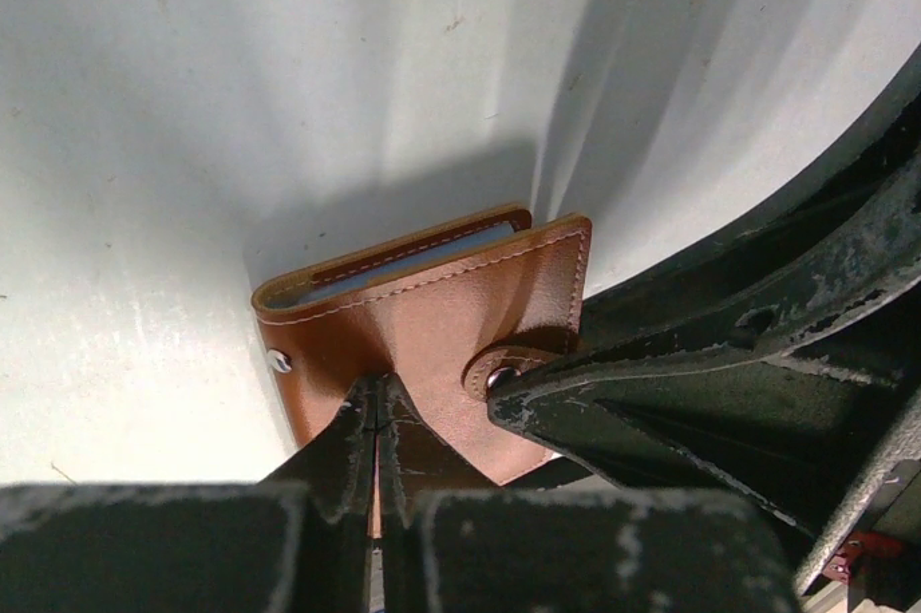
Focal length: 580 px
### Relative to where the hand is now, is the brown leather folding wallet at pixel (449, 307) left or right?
right

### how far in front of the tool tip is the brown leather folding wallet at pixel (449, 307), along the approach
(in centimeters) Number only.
1.1

